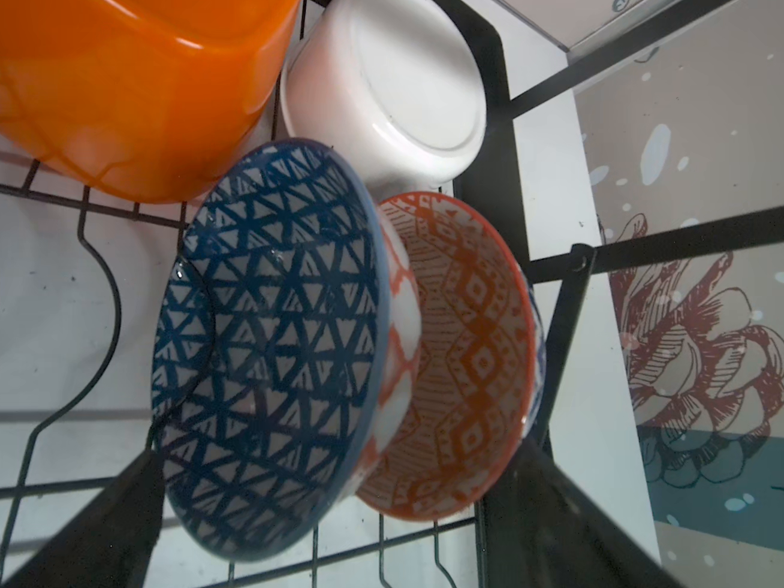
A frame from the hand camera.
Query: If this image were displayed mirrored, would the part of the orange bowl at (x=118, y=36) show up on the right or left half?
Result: Right
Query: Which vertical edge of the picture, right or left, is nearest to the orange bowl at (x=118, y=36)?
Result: Left
